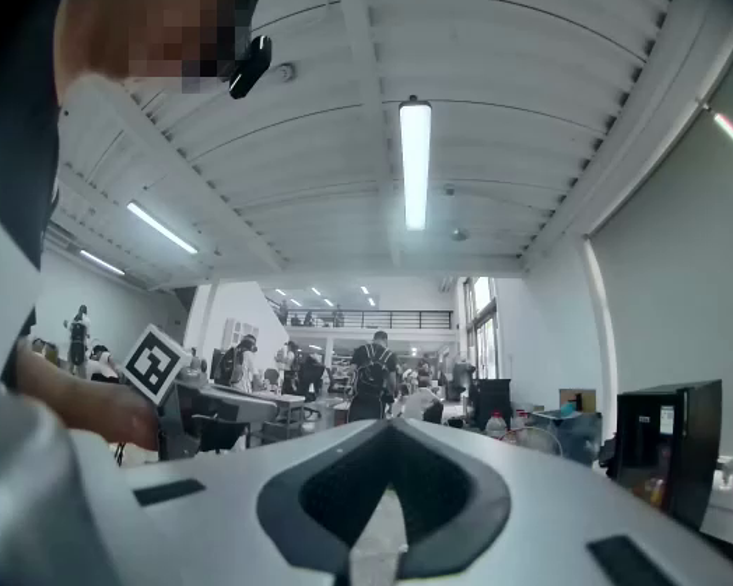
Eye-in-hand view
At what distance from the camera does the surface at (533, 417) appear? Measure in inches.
Roughly 55.4 in from the viewpoint.

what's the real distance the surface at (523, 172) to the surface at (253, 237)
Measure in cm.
About 326.3 cm.

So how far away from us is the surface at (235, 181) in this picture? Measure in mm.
Depth: 1971 mm.

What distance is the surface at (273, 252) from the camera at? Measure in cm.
Its depth is about 320.9 cm.

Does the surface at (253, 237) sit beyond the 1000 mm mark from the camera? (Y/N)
Y

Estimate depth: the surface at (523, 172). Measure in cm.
Around 151.3 cm.

